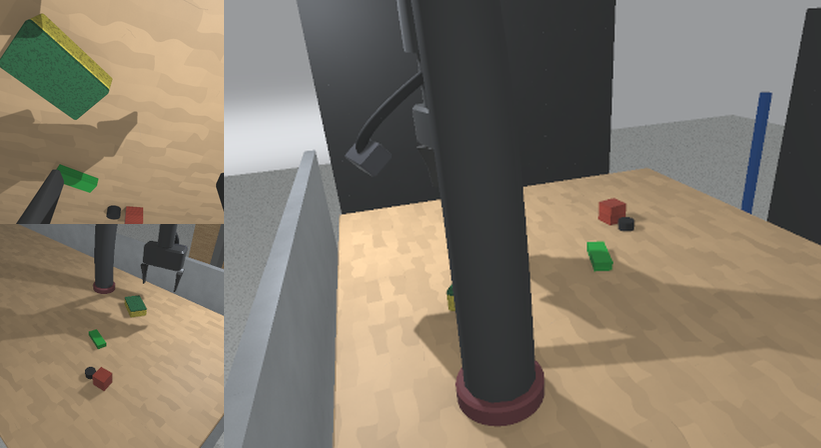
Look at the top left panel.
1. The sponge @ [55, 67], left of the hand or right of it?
left
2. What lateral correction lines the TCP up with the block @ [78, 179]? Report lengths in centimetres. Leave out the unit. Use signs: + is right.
-10
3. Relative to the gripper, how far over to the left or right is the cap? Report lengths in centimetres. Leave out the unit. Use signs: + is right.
-6
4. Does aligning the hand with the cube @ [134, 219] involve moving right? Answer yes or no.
No.
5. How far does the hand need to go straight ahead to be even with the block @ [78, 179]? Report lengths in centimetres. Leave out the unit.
11
